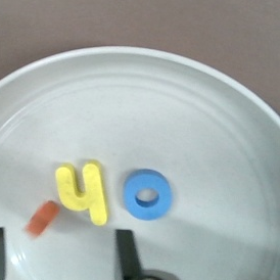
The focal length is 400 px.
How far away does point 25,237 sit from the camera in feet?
0.719

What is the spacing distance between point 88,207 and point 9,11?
0.110 m

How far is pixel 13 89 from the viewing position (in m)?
0.182

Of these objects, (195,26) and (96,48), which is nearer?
(96,48)

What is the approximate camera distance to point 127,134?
203 millimetres

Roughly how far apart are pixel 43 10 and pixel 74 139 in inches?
2.68

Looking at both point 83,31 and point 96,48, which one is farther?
point 83,31

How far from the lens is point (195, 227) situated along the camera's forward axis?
0.216 m

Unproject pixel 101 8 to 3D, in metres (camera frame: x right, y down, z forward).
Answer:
(-0.019, -0.066, 0.193)

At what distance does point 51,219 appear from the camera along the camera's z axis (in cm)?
21.6

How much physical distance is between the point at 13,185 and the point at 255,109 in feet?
0.421

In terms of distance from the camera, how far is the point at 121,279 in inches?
5.40

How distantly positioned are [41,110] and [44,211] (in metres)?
0.057

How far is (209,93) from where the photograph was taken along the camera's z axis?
0.618 feet

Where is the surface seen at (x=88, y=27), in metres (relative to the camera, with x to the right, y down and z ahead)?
(-0.026, -0.057, 0.195)

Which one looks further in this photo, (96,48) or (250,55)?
(250,55)

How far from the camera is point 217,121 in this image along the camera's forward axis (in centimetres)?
19.6

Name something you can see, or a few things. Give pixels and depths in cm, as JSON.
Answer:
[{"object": "beige plate", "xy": [249, 127], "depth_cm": 19.2}]
